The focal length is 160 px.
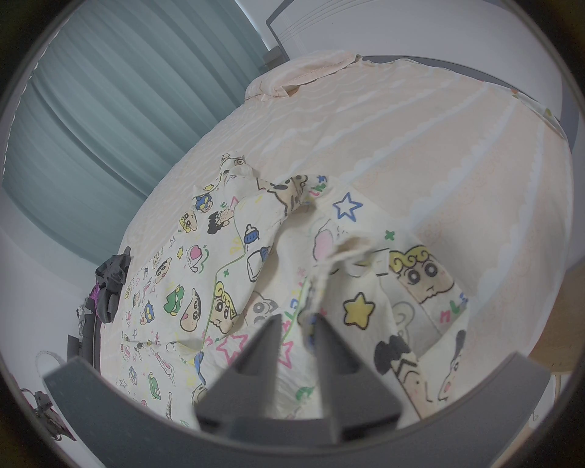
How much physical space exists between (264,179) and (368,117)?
18.9 cm

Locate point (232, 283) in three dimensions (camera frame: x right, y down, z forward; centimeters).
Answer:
(-5.4, 4.5, 13.6)

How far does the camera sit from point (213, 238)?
0.202 m

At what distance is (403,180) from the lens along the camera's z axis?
0.407 ft

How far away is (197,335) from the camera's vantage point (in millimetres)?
138

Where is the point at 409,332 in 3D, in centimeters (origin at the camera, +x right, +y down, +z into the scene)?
(7.0, 5.8, 7.1)

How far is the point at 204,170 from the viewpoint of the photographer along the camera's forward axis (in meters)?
0.411

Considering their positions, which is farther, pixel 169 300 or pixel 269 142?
pixel 269 142

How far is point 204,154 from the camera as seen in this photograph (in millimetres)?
537

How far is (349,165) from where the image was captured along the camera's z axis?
6.33 inches

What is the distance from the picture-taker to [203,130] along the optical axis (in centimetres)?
111.8

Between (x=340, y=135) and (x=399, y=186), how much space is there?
4.85 inches

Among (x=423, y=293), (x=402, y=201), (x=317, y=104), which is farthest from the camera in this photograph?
(x=317, y=104)

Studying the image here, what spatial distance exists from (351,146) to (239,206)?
0.152m

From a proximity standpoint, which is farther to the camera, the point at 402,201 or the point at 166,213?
the point at 166,213

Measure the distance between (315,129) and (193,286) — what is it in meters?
0.294

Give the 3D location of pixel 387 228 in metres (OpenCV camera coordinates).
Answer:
(0.071, -0.005, 0.107)

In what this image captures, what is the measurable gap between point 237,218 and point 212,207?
13.1 cm

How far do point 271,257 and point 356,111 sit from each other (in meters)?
0.274

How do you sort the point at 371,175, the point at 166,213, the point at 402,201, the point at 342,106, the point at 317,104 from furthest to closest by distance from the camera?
the point at 166,213, the point at 317,104, the point at 342,106, the point at 371,175, the point at 402,201

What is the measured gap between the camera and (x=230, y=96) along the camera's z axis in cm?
101.8

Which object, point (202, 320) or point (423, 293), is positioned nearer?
point (423, 293)

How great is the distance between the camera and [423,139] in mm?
134
